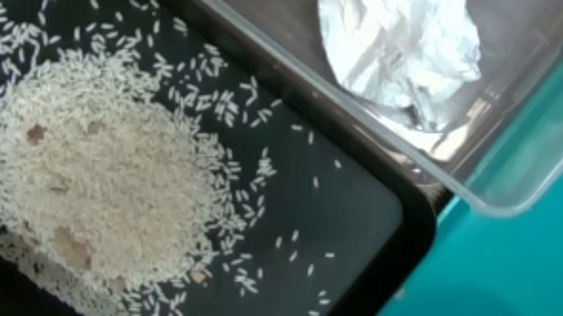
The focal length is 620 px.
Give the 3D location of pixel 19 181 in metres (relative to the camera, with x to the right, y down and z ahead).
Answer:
(-0.140, 0.014, 0.356)

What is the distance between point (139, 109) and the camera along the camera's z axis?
1.162ft

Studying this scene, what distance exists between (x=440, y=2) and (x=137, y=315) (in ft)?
0.795

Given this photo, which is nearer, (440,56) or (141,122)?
(440,56)

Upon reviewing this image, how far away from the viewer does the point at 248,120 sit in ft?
1.170

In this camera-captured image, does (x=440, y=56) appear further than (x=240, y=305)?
No

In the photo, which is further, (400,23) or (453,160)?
(453,160)

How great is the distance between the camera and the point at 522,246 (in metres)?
0.362

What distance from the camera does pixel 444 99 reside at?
1.100 feet

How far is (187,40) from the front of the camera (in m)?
0.353

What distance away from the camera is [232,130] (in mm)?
357

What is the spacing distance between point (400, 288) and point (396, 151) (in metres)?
0.081

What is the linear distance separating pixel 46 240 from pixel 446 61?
0.787 ft

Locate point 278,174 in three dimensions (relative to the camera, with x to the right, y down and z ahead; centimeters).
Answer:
(0.0, 1.0, 35.9)

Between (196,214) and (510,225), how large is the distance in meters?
0.187

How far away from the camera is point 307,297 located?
0.365 meters

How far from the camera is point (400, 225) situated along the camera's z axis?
0.361 m

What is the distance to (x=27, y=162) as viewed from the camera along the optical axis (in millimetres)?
356

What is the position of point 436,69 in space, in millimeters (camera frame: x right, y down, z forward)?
(83, -47, 327)

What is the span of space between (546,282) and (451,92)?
137 millimetres

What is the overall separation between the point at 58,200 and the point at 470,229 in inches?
9.30
